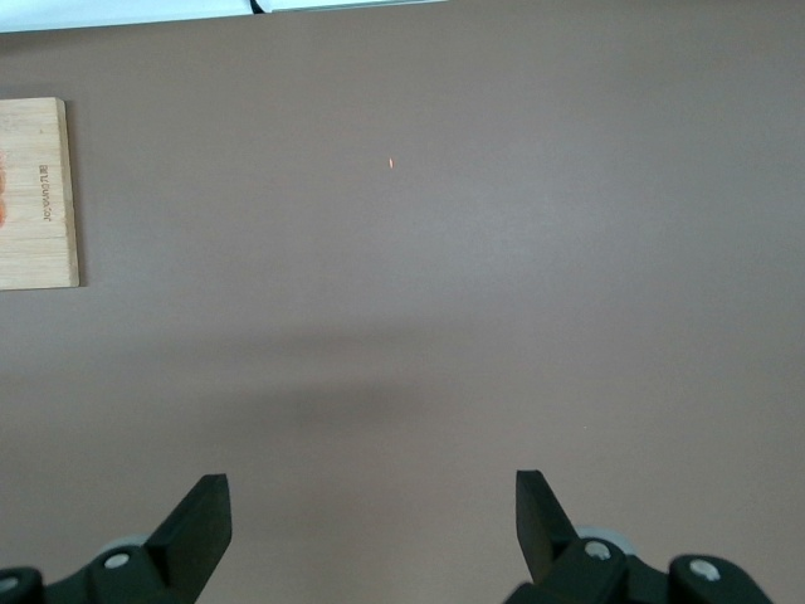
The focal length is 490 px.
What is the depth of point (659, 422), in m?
0.61
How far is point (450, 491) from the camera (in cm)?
62.7
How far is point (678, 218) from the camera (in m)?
0.59
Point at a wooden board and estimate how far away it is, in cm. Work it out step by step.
Location: (38, 225)
Edges: (39, 98), (39, 287)
Size in the image = 287 - 98 = 189 px
Real size ≈ 23.7 cm
Distance = focal length * real size / size in the image = 490 * 23.7 / 189 = 61.4 cm
